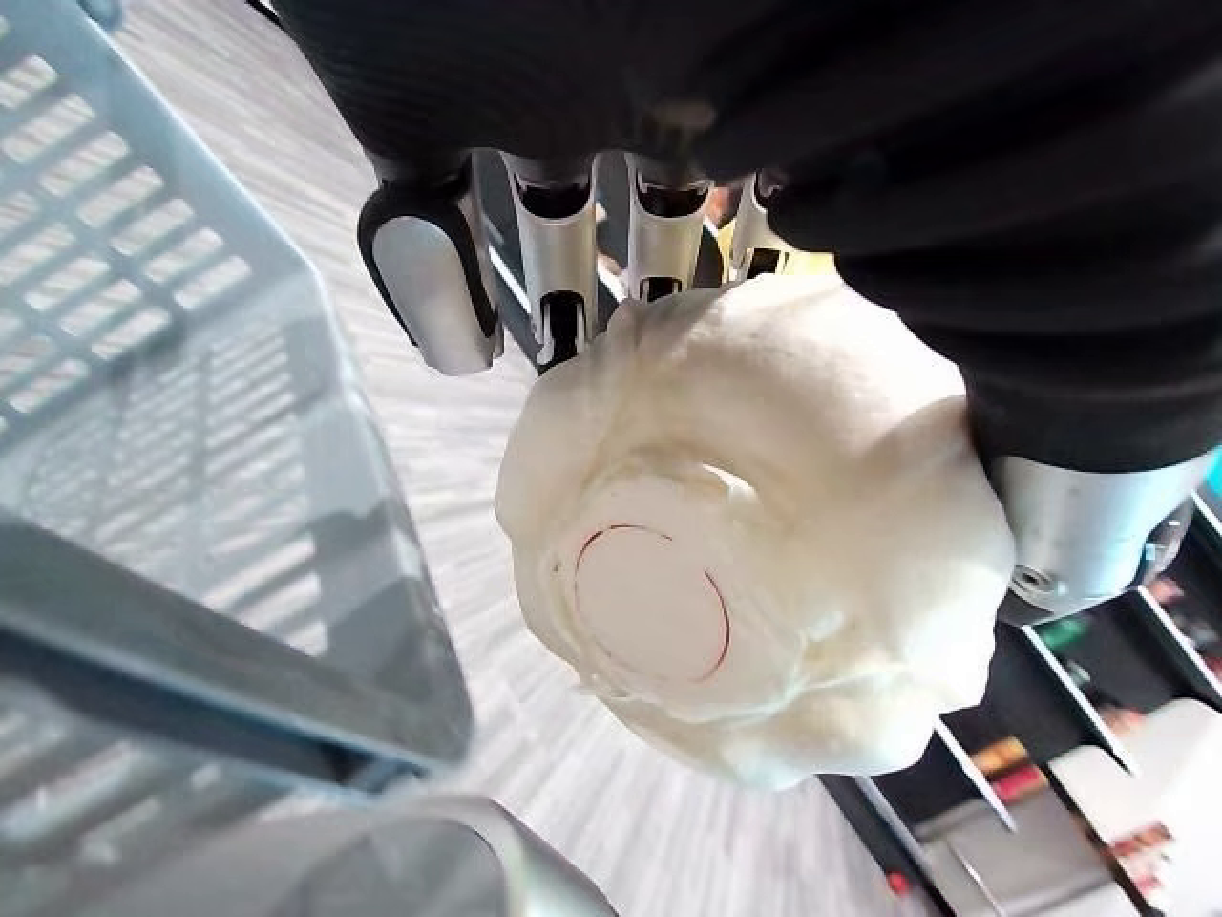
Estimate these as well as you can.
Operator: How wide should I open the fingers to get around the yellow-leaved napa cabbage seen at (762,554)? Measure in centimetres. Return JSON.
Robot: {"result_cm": 8.3}
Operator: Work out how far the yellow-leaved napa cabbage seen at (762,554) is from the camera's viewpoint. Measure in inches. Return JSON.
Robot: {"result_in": 3.5}
